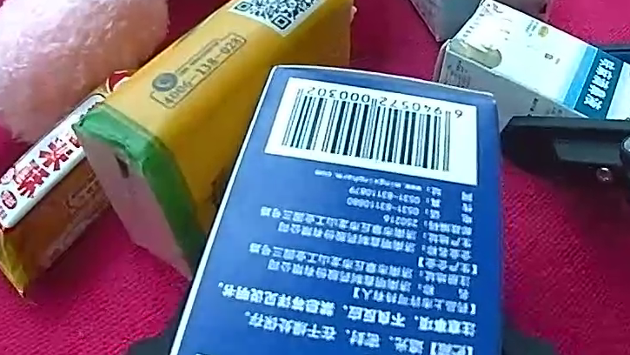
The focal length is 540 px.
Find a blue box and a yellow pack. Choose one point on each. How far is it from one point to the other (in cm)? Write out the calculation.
Blue box: at (345, 261), depth ≈ 8.7 cm
Yellow pack: at (215, 104), depth ≈ 11.7 cm
Gap in the image plane ≈ 4.0 cm
Depth gap = 11.7 - 8.7 = 3.0 cm
Total distance = √(gap in the image plane² + depth gap²) = √(4.0² + 3.0²) = 5.0 cm
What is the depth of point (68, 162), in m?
0.138
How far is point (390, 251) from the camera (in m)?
0.089
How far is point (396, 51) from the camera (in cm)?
20.5
